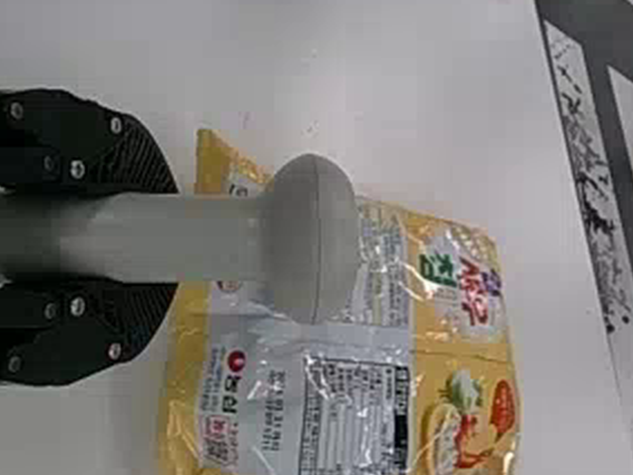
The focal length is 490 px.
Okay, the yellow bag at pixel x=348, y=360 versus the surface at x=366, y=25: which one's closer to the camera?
the yellow bag at pixel x=348, y=360
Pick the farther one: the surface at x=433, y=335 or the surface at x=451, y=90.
the surface at x=451, y=90
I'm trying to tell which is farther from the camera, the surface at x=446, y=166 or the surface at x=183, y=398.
the surface at x=446, y=166
